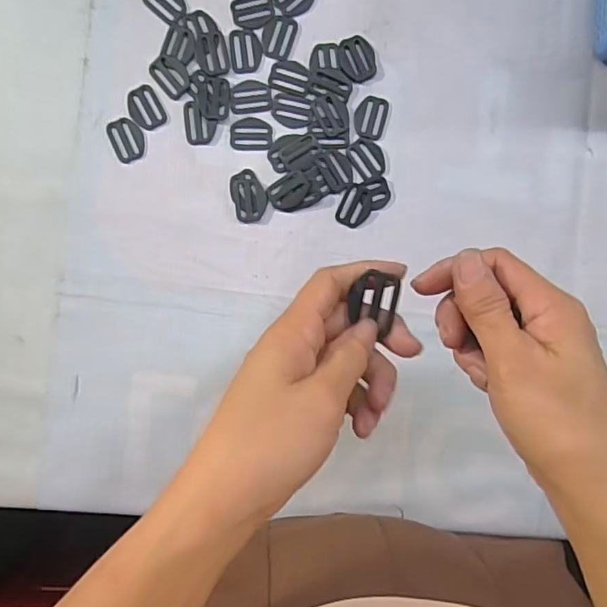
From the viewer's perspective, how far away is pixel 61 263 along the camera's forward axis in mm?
410

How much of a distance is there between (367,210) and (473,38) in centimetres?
15.4

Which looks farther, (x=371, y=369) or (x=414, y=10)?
(x=414, y=10)

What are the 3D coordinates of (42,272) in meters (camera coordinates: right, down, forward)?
(-0.196, -0.023, 0.409)

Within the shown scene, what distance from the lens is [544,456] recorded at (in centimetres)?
21.1

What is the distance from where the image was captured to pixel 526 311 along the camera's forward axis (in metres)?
0.230

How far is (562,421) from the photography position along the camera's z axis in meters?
0.206

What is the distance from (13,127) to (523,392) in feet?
1.312

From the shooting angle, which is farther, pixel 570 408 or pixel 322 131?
pixel 322 131

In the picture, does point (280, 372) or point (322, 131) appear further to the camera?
point (322, 131)

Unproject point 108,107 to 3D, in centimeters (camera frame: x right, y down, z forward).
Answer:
(-14.7, -14.8, 40.9)

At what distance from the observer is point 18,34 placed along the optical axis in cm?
40.3

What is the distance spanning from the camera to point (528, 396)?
0.211m

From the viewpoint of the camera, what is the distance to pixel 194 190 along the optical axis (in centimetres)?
41.2

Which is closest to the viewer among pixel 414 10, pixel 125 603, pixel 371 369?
pixel 125 603

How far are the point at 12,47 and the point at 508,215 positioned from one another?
0.396m

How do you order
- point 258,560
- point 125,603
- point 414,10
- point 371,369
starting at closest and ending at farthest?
point 125,603 → point 371,369 → point 258,560 → point 414,10

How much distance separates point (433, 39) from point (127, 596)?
40.9 cm

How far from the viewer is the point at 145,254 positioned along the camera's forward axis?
412mm

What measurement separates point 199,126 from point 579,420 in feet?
1.081

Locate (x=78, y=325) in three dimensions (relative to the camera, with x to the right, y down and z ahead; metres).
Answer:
(-0.173, 0.017, 0.416)

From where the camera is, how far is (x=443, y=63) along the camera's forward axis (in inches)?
16.05

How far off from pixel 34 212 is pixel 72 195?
0.103ft
